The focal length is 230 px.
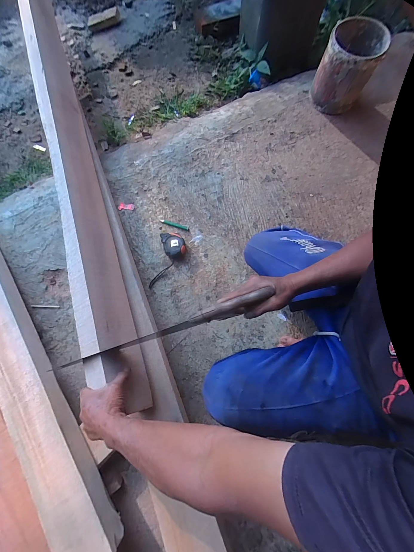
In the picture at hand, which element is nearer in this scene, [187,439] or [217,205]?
[187,439]

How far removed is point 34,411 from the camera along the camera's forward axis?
59.3cm

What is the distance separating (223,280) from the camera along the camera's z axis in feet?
2.499

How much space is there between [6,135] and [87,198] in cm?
79.3

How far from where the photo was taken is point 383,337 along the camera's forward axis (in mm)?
299

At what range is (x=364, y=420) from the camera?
39.7 cm

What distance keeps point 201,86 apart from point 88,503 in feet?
4.908

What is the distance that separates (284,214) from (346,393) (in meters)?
0.581

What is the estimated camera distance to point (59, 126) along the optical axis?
0.707 metres

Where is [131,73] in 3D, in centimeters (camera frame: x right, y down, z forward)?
(-36.4, -97.3, 110.8)

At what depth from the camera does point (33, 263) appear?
0.796 m

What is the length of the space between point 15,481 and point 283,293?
0.771 m

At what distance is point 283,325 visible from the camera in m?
0.721

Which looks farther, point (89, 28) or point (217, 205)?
point (89, 28)

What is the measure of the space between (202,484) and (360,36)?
4.235ft

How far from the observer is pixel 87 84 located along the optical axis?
111.4cm

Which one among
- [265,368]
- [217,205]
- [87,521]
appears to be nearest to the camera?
[265,368]

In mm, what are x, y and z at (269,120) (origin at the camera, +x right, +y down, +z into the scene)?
(242, -601, 892)

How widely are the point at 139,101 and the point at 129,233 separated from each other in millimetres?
708

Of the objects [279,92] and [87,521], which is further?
[279,92]

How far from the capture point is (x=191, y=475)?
0.273 metres

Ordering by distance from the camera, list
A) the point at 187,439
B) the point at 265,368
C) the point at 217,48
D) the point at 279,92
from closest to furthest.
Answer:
the point at 187,439, the point at 265,368, the point at 279,92, the point at 217,48

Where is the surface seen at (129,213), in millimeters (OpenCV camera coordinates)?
(-280, -225, 829)
